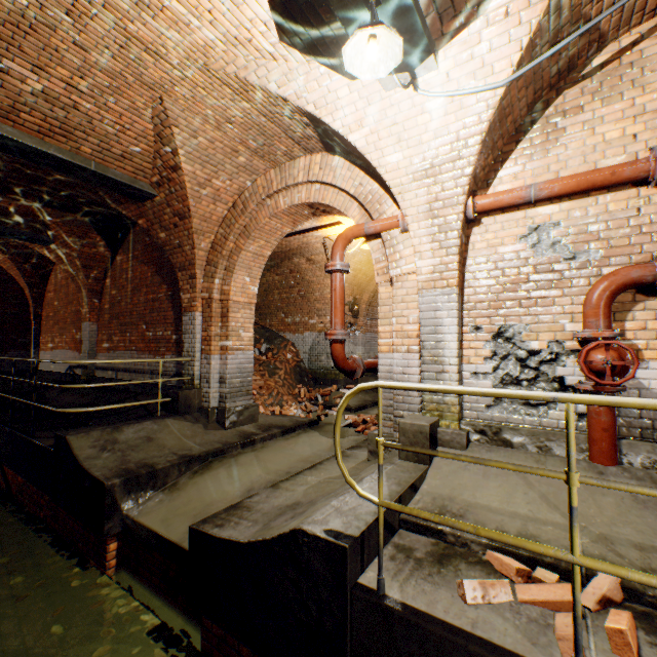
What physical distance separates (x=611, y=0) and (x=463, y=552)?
15.9 feet

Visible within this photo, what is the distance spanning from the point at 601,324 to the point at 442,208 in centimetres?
200

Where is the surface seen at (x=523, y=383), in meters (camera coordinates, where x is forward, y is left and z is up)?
(3.62, -2.14, -0.61)

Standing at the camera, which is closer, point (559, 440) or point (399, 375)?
point (559, 440)

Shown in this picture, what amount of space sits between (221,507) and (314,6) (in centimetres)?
517

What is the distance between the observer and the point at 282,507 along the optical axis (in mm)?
3219

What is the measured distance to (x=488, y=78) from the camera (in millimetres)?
3154

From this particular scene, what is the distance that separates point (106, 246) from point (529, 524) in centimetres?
1073

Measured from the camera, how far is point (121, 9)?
10.3 ft

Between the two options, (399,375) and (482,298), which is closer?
(482,298)

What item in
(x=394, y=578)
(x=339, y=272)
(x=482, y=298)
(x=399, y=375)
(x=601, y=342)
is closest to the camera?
(x=394, y=578)

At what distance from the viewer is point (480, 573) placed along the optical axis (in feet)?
7.40

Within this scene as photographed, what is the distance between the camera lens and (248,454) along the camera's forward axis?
5383 millimetres

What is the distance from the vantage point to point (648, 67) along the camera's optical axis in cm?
318

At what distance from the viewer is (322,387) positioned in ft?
36.0

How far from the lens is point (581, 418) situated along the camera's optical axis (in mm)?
3322

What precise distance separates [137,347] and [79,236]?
3.25m

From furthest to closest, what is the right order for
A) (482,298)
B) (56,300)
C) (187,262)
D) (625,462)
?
(56,300)
(187,262)
(482,298)
(625,462)

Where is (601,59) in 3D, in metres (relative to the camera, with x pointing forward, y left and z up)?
(3.39, -2.81, 2.78)

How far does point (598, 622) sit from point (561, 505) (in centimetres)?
108

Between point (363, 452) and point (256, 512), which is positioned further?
point (363, 452)

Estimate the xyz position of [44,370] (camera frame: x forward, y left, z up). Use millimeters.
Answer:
(11750, 10153, -1487)

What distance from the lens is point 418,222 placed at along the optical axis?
406 cm
